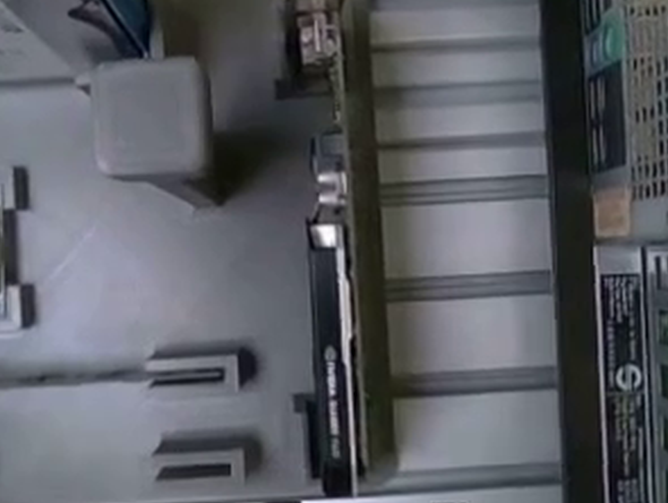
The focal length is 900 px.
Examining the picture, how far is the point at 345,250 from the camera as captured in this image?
28.7cm

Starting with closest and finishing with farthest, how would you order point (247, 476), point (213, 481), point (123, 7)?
1. point (123, 7)
2. point (213, 481)
3. point (247, 476)

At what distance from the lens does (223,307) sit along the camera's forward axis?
0.358 meters

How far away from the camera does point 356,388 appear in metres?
0.287

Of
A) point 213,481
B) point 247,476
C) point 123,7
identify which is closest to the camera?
point 123,7

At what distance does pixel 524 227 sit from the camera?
36.8 cm

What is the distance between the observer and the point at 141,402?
35.6 centimetres

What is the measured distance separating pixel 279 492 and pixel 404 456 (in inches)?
2.09

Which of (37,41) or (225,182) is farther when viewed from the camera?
(225,182)

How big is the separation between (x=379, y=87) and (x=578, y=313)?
120 millimetres

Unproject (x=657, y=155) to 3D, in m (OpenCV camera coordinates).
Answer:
(0.102, -0.030, 0.284)

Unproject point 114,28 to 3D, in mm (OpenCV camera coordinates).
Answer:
(-73, -74, 297)

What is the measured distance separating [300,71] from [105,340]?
5.20 inches

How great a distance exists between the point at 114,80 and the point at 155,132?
1.6 cm

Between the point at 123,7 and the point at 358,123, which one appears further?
the point at 358,123

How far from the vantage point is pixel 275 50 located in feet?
1.181

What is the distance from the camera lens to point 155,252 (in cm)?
35.6

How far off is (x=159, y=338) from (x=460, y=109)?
0.153 meters

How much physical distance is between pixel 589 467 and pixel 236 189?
0.177 m

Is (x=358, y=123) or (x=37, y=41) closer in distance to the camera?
(x=37, y=41)

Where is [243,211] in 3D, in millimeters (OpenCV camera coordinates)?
(-36, -16, 358)

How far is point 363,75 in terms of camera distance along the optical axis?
35.7 cm

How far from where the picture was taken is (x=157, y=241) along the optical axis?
356 mm
